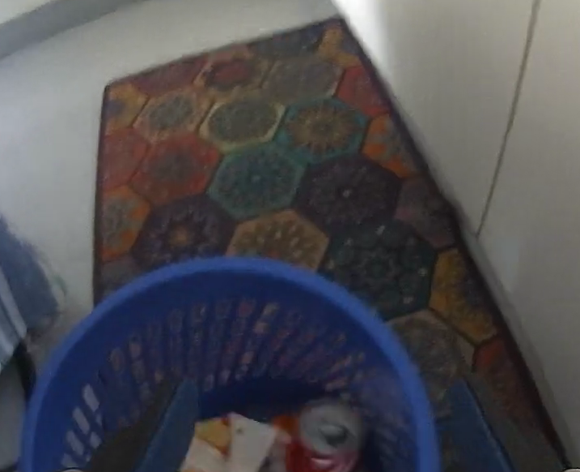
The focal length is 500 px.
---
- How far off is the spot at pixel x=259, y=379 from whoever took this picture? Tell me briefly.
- Around 45.9 cm.
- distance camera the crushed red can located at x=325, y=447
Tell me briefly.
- 40.1 cm or so.
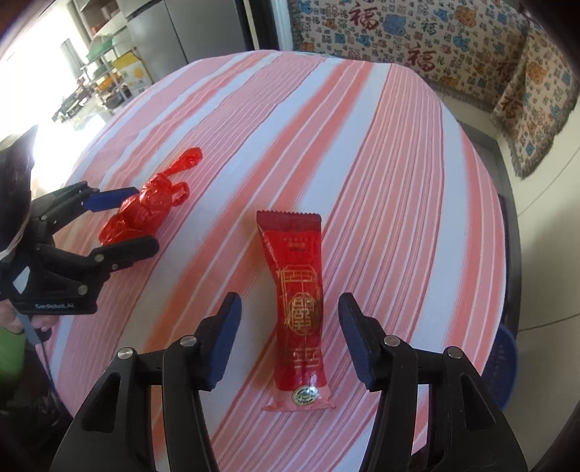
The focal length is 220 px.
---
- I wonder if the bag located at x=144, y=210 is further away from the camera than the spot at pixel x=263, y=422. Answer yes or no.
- Yes.
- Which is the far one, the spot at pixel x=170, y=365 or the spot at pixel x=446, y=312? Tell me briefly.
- The spot at pixel x=446, y=312 is further away.
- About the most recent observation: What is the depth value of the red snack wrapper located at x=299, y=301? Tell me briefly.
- Roughly 11.8 cm.
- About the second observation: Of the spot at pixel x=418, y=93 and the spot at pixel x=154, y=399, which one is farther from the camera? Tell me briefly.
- The spot at pixel x=418, y=93.
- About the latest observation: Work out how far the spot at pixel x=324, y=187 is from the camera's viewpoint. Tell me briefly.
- Roughly 17.3 cm from the viewpoint.
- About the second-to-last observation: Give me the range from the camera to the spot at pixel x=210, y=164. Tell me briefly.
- Around 73.6 cm.
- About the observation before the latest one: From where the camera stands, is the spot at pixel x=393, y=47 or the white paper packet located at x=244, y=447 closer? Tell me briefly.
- That's the white paper packet located at x=244, y=447.
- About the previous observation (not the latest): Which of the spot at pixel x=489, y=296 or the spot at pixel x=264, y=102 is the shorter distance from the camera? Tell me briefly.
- The spot at pixel x=489, y=296 is closer.
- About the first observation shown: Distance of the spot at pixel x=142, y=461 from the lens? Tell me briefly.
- Its depth is about 8.9 cm.
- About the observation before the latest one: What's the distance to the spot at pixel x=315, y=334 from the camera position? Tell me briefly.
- Its depth is about 36.2 cm.
